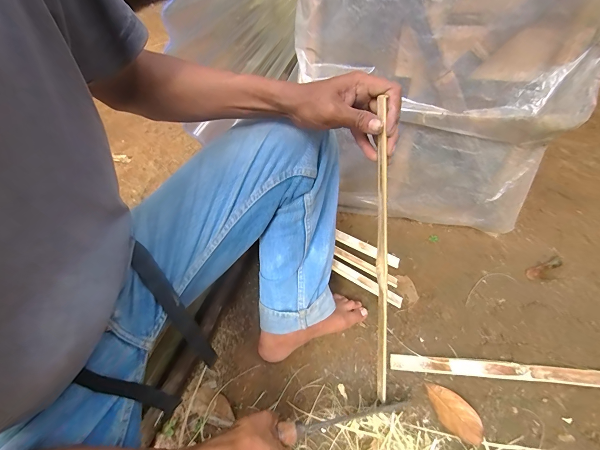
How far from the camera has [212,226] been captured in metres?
0.405

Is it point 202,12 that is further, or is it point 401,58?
point 202,12

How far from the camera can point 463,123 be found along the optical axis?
59.0 centimetres

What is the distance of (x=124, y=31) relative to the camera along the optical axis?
29.5cm

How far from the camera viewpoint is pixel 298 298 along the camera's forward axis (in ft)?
1.778

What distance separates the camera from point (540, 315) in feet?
2.100

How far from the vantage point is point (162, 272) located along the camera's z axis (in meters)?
0.395

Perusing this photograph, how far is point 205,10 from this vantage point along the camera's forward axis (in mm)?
1436

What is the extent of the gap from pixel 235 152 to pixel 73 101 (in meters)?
0.185

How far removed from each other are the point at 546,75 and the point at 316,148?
452mm

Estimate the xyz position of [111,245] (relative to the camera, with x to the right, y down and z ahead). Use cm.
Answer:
(-20.4, 2.2, 33.1)

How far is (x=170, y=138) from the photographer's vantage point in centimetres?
97.2

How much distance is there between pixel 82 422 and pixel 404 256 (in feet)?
2.187

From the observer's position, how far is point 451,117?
1.925ft

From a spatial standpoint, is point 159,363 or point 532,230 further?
point 532,230

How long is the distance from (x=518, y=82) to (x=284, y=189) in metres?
0.492

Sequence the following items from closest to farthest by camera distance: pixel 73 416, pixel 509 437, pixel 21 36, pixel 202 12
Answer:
pixel 21 36
pixel 73 416
pixel 509 437
pixel 202 12

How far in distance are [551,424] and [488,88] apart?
593 mm

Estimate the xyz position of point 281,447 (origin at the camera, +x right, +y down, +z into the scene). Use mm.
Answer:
(-25, 297, 406)

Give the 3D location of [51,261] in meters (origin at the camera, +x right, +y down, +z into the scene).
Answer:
(-0.209, 0.031, 0.256)

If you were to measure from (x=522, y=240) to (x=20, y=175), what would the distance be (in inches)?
37.36

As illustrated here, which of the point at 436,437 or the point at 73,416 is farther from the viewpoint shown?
the point at 436,437

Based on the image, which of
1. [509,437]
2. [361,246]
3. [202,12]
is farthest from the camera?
[202,12]
